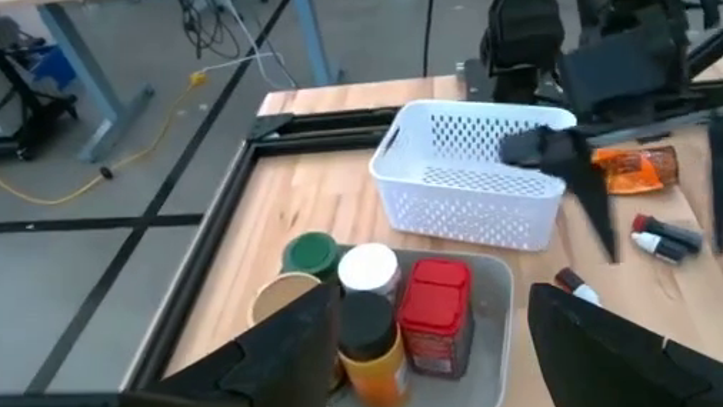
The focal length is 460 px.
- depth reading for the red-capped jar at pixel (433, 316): 0.33 metres
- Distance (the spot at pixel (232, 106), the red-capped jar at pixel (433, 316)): 2.51 metres
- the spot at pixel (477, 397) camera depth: 0.36 metres
